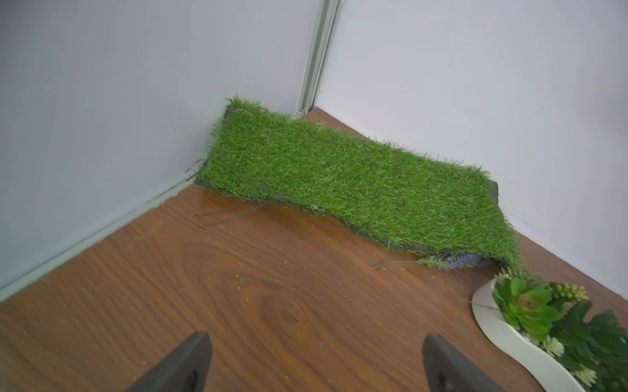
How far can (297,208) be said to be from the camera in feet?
1.049

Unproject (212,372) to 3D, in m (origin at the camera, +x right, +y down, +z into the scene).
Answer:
(-0.084, 0.123, 0.181)

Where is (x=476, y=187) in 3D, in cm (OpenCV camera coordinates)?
(29.6, -4.2, 40.0)

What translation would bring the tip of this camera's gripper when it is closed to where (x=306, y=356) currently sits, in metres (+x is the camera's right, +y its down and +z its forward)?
(-0.007, 0.077, 0.114)

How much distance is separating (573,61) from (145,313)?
1.948ft

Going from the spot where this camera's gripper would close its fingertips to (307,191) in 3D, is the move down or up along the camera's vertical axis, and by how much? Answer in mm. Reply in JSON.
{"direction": "up", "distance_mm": 77}

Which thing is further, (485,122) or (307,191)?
(485,122)

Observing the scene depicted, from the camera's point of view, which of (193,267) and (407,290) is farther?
(407,290)

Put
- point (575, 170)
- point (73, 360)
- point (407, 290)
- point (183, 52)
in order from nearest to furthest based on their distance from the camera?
1. point (73, 360)
2. point (183, 52)
3. point (407, 290)
4. point (575, 170)

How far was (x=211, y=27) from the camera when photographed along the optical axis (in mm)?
241

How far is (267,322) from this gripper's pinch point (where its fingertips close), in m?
0.140

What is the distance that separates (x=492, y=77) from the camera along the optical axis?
0.358 m

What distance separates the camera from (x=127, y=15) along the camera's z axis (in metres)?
0.173

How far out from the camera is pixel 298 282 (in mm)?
253

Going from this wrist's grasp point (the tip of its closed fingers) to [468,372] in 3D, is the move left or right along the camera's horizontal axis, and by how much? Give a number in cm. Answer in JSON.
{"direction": "right", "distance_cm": 4.9}

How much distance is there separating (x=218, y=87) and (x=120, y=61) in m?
0.117

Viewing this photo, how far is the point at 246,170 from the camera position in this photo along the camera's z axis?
301mm

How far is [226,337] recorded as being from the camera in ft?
0.653

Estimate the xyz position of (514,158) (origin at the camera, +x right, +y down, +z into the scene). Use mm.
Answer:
(360, -91, 394)

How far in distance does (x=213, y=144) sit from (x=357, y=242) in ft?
0.802

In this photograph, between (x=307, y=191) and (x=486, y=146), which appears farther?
(x=486, y=146)

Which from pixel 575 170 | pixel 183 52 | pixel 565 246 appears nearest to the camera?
pixel 183 52

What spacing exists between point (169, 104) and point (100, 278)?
17.4 centimetres

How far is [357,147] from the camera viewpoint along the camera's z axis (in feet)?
1.221

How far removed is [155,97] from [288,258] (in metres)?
0.213

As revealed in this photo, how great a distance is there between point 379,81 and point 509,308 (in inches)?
16.06

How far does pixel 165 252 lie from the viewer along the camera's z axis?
0.231m
